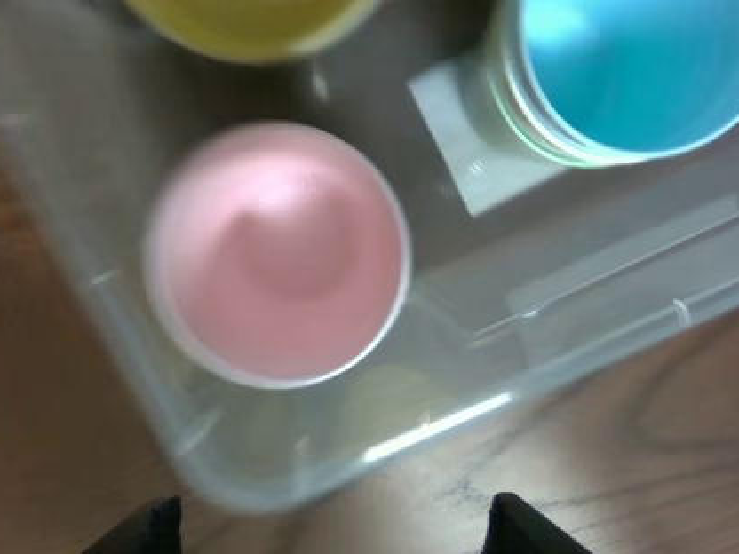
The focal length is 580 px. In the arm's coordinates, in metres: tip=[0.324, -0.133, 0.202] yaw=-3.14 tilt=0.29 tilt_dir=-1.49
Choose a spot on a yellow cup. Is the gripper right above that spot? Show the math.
Yellow cup: pixel (254, 32)
Spot straight below the gripper: (323, 388)
Error right in the image ≈ -0.031 m
Error up in the image ≈ 0.124 m
Image right, in the arm's axes = (cos(yaw), sin(yaw)) = (cos(-3.14), sin(-3.14)) = (-1.000, -0.002)
Image up, in the arm's axes = (-sin(yaw), cos(yaw)) = (0.002, -1.000)
Move = error right · image right + error up · image up = -0.031 · (-1.000, -0.002) + 0.124 · (0.002, -1.000) = (0.031, -0.124) m
Goal = tip + move = (0.324, -0.133) + (0.031, -0.124) = (0.355, -0.257) m
Length of the move = √(0.031² + (-0.124)²) = 0.128 m
Lined up (within 0.02 m)? 0.128 ≥ 0.02, so no
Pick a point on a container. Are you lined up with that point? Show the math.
Container: pixel (626, 251)
Spot straight below the gripper: (323, 388)
Error right in the image ≈ 0.150 m
Error up in the image ≈ 0.037 m
Image right, in the arm's axes = (cos(yaw), sin(yaw)) = (cos(-3.14), sin(-3.14)) = (-1.000, -0.002)
Image up, in the arm's axes = (-sin(yaw), cos(yaw)) = (0.002, -1.000)
Move = error right · image right + error up · image up = 0.150 · (-1.000, -0.002) + 0.037 · (0.002, -1.000) = (-0.150, -0.037) m
Goal = tip + move = (0.324, -0.133) + (-0.150, -0.037) = (0.174, -0.170) m
Length of the move = √((-0.150)² + (-0.037)²) = 0.154 m
Lined up (within 0.02 m)? 0.154 ≥ 0.02, so no
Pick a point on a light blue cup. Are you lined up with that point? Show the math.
Light blue cup: pixel (626, 79)
Spot straight below the gripper: (323, 388)
Error right in the image ≈ 0.116 m
Error up in the image ≈ 0.107 m
Image right, in the arm's axes = (cos(yaw), sin(yaw)) = (cos(-3.14), sin(-3.14)) = (-1.000, -0.002)
Image up, in the arm's axes = (-sin(yaw), cos(yaw)) = (0.002, -1.000)
Move = error right · image right + error up · image up = 0.116 · (-1.000, -0.002) + 0.107 · (0.002, -1.000) = (-0.116, -0.107) m
Goal = tip + move = (0.324, -0.133) + (-0.116, -0.107) = (0.208, -0.240) m
Length of the move = √((-0.116)² + (-0.107)²) = 0.158 m
Lined up (within 0.02 m)? 0.158 ≥ 0.02, so no
